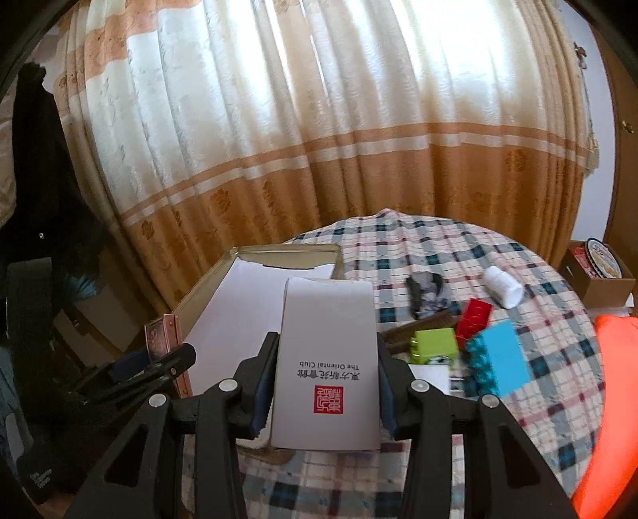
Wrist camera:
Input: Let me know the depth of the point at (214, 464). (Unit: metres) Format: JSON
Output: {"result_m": 0.043}
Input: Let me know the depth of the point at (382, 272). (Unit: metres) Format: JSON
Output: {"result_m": 0.357}
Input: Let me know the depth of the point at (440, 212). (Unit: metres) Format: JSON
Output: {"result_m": 0.627}
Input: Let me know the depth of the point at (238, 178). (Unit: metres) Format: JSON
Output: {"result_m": 0.731}
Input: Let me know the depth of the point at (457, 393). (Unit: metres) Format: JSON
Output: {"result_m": 0.184}
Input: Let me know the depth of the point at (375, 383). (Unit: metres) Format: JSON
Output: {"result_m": 0.093}
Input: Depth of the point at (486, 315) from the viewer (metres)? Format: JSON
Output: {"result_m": 0.220}
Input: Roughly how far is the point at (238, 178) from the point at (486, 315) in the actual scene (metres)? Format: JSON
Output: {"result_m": 0.773}
